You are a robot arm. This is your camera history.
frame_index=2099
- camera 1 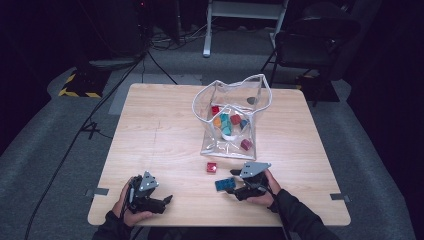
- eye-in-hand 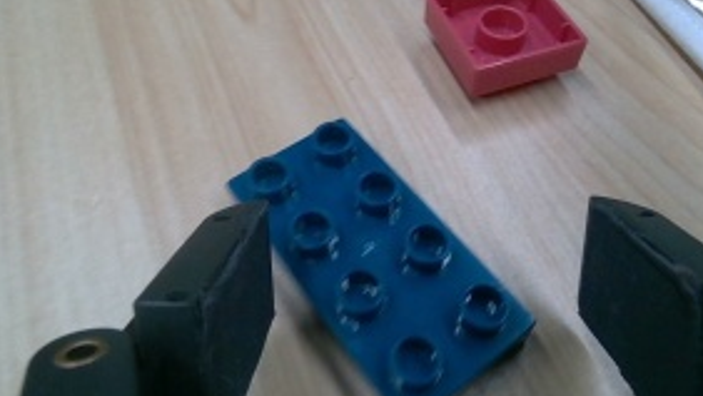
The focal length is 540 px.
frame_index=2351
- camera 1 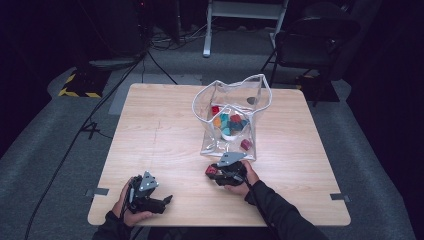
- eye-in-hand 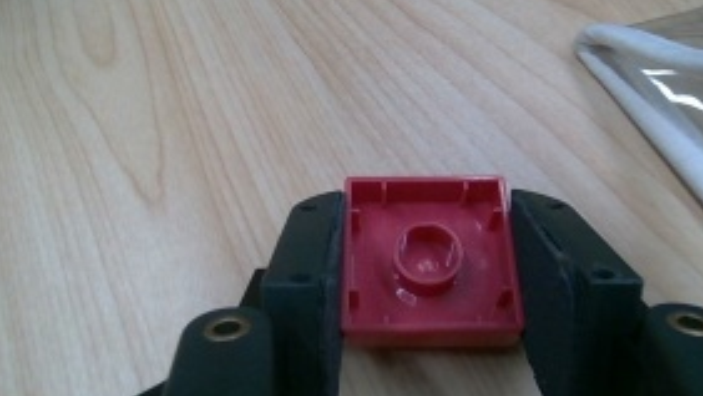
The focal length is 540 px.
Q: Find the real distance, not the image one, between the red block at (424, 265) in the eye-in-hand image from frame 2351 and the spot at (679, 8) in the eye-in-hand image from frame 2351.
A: 123 mm
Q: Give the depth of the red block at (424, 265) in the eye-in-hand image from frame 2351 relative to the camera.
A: 92 mm
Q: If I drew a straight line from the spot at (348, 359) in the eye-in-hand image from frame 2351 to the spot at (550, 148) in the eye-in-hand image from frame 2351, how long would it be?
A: 73 mm
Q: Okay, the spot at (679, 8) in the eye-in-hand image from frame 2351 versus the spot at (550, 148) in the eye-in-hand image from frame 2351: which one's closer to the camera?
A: the spot at (550, 148) in the eye-in-hand image from frame 2351
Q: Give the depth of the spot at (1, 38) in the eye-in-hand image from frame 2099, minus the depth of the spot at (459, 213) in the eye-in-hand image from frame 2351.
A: 67 mm
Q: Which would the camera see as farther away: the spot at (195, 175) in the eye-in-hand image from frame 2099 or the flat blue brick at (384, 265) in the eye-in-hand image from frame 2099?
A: the spot at (195, 175) in the eye-in-hand image from frame 2099
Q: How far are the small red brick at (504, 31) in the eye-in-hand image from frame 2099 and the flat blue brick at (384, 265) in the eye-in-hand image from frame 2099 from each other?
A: 78 mm
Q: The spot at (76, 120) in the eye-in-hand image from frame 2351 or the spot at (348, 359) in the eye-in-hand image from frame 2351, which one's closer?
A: the spot at (348, 359) in the eye-in-hand image from frame 2351
